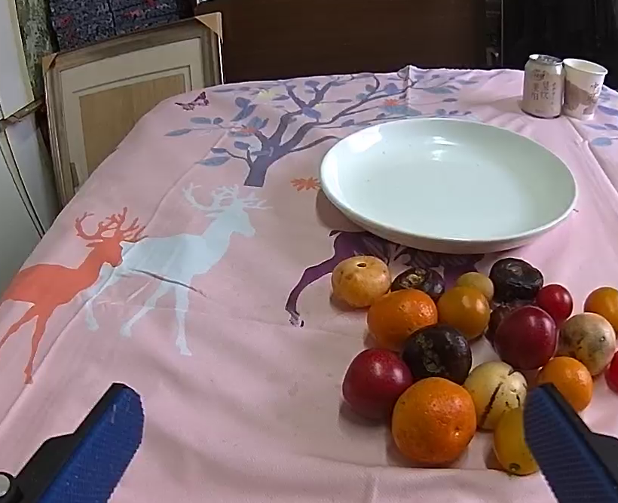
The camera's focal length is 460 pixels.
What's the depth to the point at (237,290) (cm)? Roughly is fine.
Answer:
37 centimetres
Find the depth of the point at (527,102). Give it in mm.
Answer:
635 millimetres
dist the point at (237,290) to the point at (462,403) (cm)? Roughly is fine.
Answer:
21 centimetres
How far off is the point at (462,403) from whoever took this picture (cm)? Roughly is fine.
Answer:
22 centimetres
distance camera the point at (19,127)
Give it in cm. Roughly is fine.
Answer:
134 centimetres
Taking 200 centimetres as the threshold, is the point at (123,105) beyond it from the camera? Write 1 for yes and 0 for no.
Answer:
0
